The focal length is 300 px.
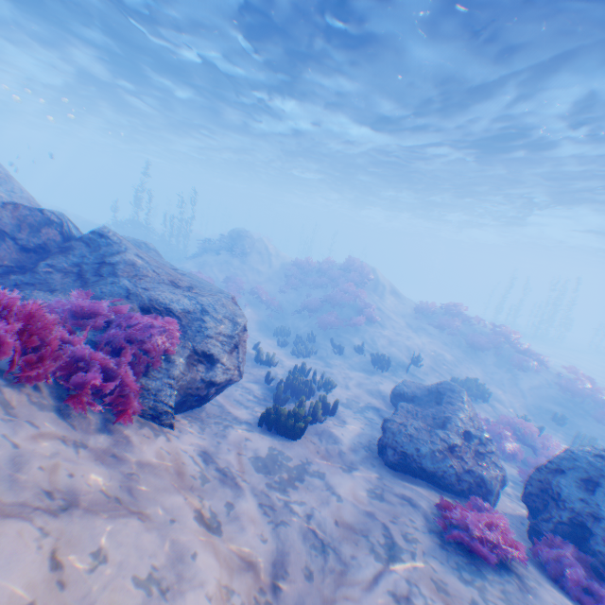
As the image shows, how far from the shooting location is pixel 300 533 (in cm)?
427

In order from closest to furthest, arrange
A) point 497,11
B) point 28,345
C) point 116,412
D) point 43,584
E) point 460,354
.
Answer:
point 43,584, point 28,345, point 116,412, point 497,11, point 460,354

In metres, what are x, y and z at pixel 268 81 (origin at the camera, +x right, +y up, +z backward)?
(-1.81, 11.91, -16.33)

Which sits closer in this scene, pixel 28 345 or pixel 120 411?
pixel 28 345

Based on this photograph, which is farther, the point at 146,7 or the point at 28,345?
the point at 146,7

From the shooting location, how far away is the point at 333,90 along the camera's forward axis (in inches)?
614

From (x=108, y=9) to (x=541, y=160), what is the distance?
925 inches

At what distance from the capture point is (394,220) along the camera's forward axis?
57.4 meters

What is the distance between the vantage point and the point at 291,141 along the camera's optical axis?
1000 inches

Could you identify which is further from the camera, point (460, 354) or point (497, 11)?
point (460, 354)

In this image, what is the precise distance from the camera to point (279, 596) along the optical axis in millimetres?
3320

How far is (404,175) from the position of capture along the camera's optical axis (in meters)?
27.2

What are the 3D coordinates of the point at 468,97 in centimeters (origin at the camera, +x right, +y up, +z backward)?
(737, 909, -1343)

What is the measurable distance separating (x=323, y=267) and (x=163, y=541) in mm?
22382

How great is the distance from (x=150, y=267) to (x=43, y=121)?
181 ft

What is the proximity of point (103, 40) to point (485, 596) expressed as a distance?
2525 cm

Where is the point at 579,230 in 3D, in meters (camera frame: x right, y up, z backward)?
(28.71, 7.48, -31.30)

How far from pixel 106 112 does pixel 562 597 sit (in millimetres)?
42585

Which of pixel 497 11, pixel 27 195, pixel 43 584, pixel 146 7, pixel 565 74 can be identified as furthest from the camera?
pixel 146 7

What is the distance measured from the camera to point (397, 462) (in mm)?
6859

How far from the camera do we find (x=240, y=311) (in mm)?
8227

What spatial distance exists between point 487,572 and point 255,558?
3259 millimetres

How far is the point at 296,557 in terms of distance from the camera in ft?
12.6
